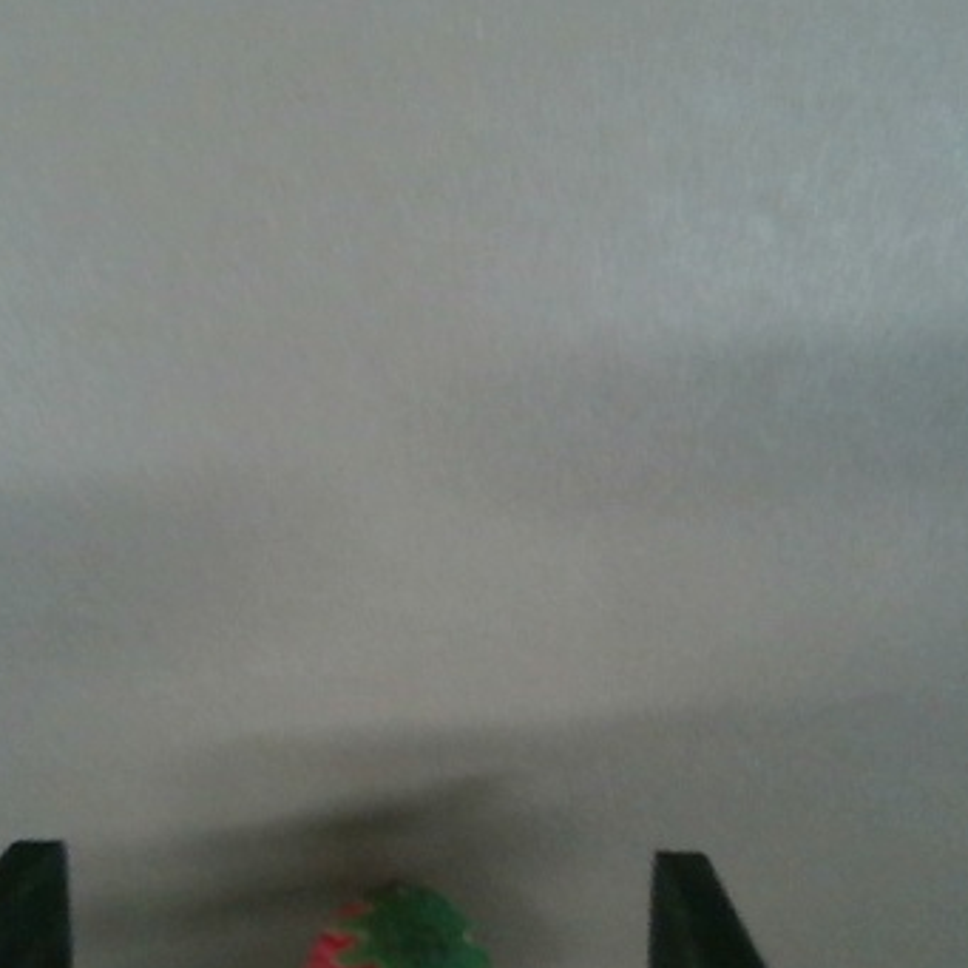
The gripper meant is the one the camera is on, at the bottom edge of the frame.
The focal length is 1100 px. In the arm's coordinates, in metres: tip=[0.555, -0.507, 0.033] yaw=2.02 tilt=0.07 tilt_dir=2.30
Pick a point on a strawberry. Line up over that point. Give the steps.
Strawberry: pixel (398, 963)
Spot straight below the gripper: (359, 828)
Offset right in the picture ≈ 0.006 m
Offset up in the picture ≈ -0.017 m
Picture right, in the arm's axes = (cos(yaw), sin(yaw)) = (cos(2.02), sin(2.02)) = (-0.434, 0.901)
Picture up, in the arm's axes = (-sin(yaw), cos(yaw)) = (-0.901, -0.434)
Move = offset right * picture right + offset up * picture up = 0.006 * (-0.434, 0.901) + (-0.017) * (-0.901, -0.434) = (0.013, 0.013) m
Goal = tip + move = (0.555, -0.507) + (0.013, 0.013) = (0.568, -0.494) m
Length of the move = sqrt(0.013^2 + 0.013^2) = 0.018 m
Lined up already (within 0.02 m)? 0.018 < 0.02, so yes
